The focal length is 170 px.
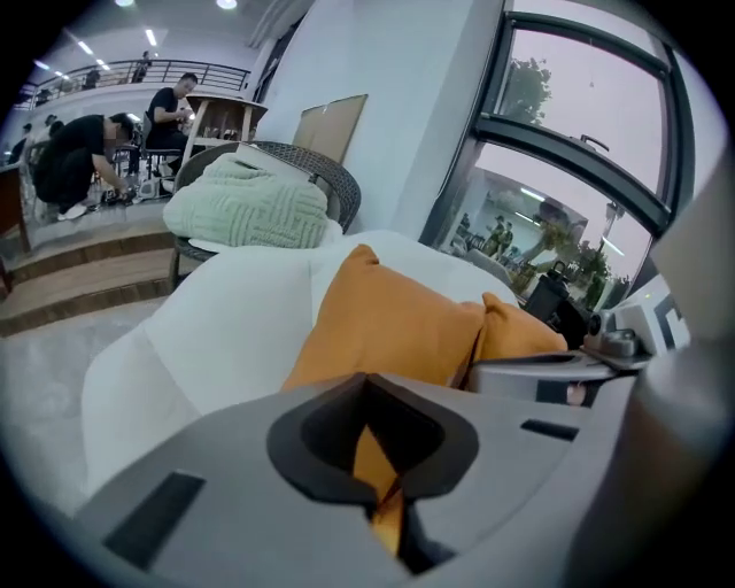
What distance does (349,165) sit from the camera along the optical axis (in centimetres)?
63.0

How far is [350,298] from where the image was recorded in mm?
155

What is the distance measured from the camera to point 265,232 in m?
0.263

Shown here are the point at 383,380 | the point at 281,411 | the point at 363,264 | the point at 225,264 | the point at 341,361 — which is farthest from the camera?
the point at 225,264

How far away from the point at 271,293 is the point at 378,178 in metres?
0.542

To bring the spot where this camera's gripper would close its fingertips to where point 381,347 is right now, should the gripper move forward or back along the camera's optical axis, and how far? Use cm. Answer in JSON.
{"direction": "forward", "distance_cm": 2.7}

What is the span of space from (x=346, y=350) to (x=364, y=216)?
22.95 inches

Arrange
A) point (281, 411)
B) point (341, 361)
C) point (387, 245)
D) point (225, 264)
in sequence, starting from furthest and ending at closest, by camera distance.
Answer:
point (387, 245) > point (225, 264) > point (341, 361) > point (281, 411)

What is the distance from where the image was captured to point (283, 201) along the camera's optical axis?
0.279 meters

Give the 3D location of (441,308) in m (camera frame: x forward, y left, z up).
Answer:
(0.157, -0.072, -0.017)

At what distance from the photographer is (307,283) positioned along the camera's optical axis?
256 millimetres

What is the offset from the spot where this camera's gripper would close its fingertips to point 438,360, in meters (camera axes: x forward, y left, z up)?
(0.031, -0.056, -0.008)

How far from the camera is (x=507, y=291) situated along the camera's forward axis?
0.307 metres

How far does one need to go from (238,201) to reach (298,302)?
8.79 inches

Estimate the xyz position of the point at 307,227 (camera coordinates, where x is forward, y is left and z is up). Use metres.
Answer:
(0.294, 0.106, 0.114)

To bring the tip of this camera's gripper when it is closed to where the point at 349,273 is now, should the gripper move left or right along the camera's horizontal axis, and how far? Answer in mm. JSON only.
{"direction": "left", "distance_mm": 24}

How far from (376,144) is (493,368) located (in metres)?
0.731

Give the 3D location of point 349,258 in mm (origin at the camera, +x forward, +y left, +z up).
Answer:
(187, 18, 35)

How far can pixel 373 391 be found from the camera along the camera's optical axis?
9.5 cm

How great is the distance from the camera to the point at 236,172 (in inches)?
12.41

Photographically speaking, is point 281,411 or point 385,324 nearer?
point 281,411

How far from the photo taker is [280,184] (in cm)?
30.9

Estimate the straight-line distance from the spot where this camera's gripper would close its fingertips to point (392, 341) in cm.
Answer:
3.4

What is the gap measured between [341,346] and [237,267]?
191 mm

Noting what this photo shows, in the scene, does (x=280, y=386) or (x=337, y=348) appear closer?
(x=337, y=348)

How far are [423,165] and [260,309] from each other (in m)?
0.607

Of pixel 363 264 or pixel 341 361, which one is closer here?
pixel 341 361
